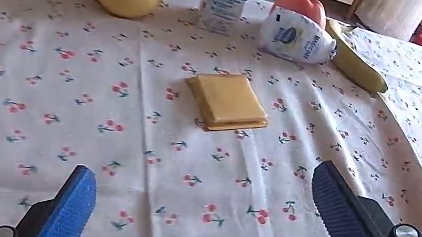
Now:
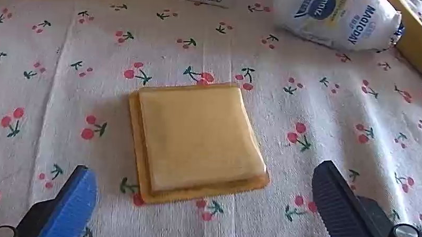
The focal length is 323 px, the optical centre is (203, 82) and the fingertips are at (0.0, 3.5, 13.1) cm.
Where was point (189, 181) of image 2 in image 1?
[231, 118]
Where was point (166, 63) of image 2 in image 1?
[202, 64]
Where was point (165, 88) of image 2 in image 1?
[209, 74]
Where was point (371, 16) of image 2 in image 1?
[317, 41]
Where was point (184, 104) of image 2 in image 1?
[221, 82]
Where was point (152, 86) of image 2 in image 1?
[201, 74]
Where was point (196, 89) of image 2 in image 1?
[225, 76]
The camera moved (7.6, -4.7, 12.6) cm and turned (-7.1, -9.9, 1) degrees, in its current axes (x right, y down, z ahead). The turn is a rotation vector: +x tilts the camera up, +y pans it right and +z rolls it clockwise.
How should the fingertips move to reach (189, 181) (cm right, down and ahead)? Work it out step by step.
In image 1: (231, 118)
Lens distortion: small
Without the rotation = (231, 118) rotated by (7.1, 9.9, -1) degrees = (289, 77)
Parallax in y = 77 - 181 = -104 px
Pixels from centre = 77 - 82 = -5 px
Depth = (focal length * move down - pixels from centre * move ahead) / parallax = (323 * (-4.7) - (-5) * 12.6) / (-104) = (-1518.1 - (-63)) / (-104) = -1455.1 / (-104) = 14.0 cm
Right of the camera = (x - centre x) * depth / focal length = (189 - 203) * 14.0 / 323 = -0.6 cm
Down from the camera = (y - centre y) * depth / focal length = (181 - 82) * 14.0 / 323 = 4.3 cm
From the fingertips = (right, down, depth) - fingertips = (-0.6, 4.3, 14.0) - (0.0, 3.5, 13.1) = (-0.6, 0.8, 0.9) cm
Between the fingers? maybe
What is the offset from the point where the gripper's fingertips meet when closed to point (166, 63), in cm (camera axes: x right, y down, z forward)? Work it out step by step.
In image 1: (202, 64)
Lens distortion: small
Without the rotation = (202, 64) rotated by (7.1, 9.9, -1) degrees = (258, 22)
Parallax in x = 258 - 166 = 92 px
Pixels from centre = 258 - 203 = 55 px
Depth = (focal length * move right - pixels from centre * move ahead) / parallax = (323 * 7.6 - 55 * 12.6) / 92 = (2454.8 - 693) / 92 = 1761.8 / 92 = 19.1 cm
Right of the camera = (x - centre x) * depth / focal length = (166 - 203) * 19.1 / 323 = -2.2 cm
Down from the camera = (y - centre y) * depth / focal length = (63 - 82) * 19.1 / 323 = -1.1 cm
From the fingertips = (right, down, depth) - fingertips = (-2.2, -1.1, 19.1) - (0.0, 3.5, 13.1) = (-2.2, -4.6, 6.0) cm
Between the fingers? no
